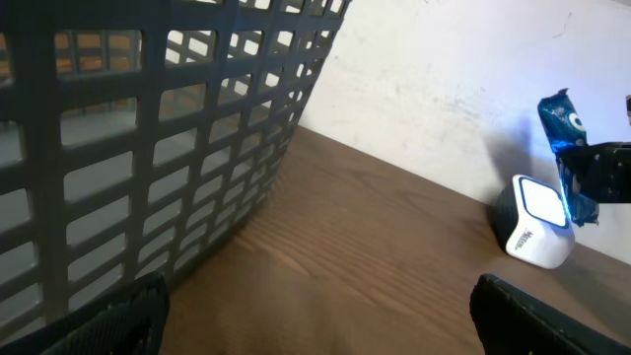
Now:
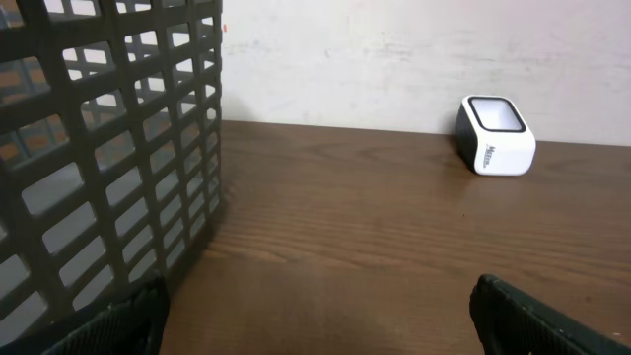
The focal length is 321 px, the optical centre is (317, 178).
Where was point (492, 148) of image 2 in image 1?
[529, 233]
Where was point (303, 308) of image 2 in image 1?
[314, 326]
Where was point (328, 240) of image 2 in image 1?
[351, 267]
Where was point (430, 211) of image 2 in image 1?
[453, 274]
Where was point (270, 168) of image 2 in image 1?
[312, 178]
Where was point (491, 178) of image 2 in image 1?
[518, 262]
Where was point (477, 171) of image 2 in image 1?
[507, 250]
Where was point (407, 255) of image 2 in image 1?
[422, 310]
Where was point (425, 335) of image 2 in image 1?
out of view
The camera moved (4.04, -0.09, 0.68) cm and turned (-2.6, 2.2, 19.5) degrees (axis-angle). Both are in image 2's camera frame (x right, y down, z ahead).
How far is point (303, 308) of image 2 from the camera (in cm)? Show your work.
Same point in image 1: (314, 326)
Lens distortion: small
Without the rotation = (314, 326) rotated by (2.6, -2.2, -19.5) degrees = (348, 303)
Disparity in x = 348 - 303 = 45 px
Pixels from centre = 348 - 317 = 31 px
Depth = (focal length * move right - pixels from centre * move ahead) / disparity = (321 * 4.04 - 31 * 0.68) / 45 = (1296.84 - 21.08) / 45 = 1275.76 / 45 = 28.4 cm
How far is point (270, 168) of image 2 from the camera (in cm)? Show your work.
Same point in image 1: (312, 178)
Lens distortion: small
Without the rotation = (312, 178) rotated by (2.6, -2.2, -19.5) degrees = (298, 167)
Disparity in x = 298 - 270 = 28 px
Pixels from centre = 298 - 317 = -19 px
Depth = (focal length * move right - pixels from centre * move ahead) / disparity = (321 * 4.04 - (-19) * 0.68) / 28 = (1296.84 - (-12.92)) / 28 = 1309.76 / 28 = 46.8 cm
